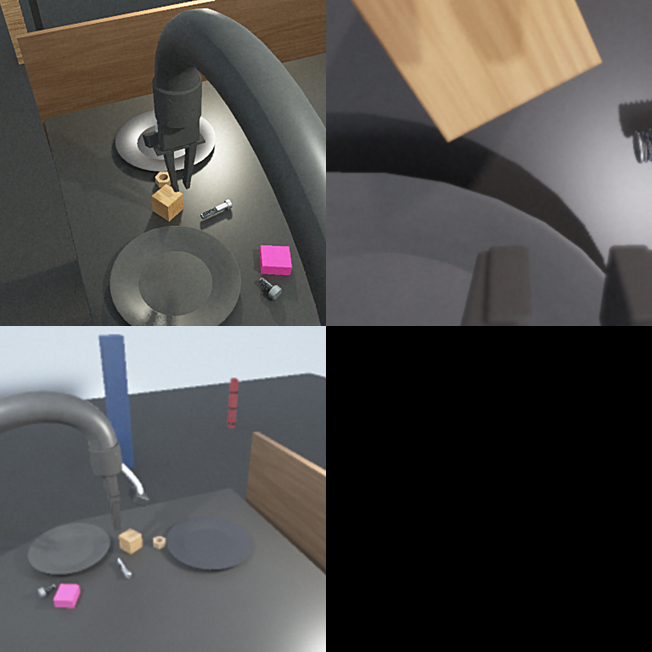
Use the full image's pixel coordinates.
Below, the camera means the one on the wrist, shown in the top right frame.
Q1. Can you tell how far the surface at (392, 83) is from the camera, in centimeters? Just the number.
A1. 16.2

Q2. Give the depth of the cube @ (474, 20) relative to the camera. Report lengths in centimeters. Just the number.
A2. 10.7

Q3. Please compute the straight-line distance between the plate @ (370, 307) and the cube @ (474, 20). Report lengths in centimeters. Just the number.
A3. 14.9

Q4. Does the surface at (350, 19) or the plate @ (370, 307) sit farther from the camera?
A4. plate @ (370, 307)

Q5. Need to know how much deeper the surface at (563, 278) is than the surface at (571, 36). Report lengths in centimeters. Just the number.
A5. 7.4

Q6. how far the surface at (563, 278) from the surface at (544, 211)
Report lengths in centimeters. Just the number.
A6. 2.8

